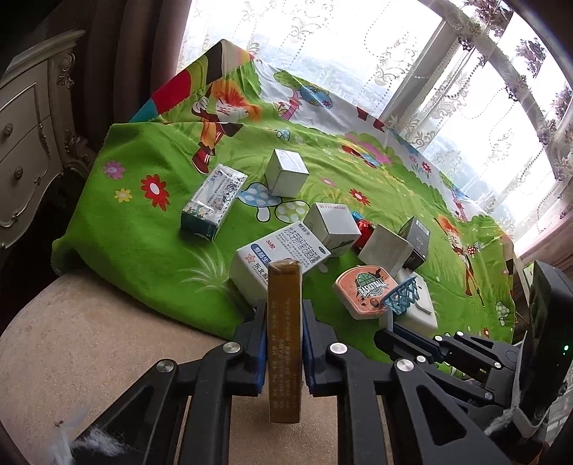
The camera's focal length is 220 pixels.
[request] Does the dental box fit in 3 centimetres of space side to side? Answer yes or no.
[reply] yes
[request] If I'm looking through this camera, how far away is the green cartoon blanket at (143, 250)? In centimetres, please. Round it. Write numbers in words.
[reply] fourteen centimetres
